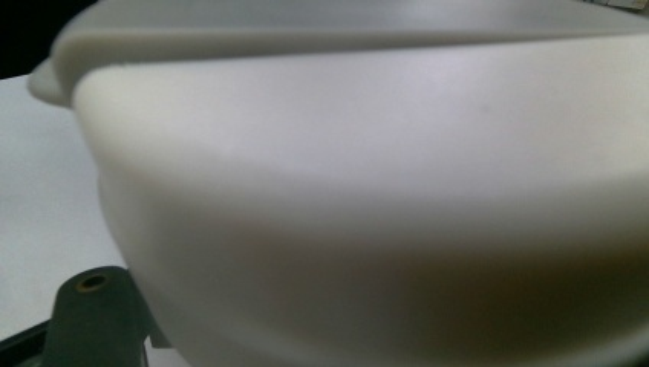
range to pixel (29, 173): 20.3cm
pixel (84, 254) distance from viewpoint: 15.6cm
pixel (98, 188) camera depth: 19.3cm
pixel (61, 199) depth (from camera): 18.5cm
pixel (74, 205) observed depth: 18.1cm
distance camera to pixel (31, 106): 27.2cm
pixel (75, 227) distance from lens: 16.9cm
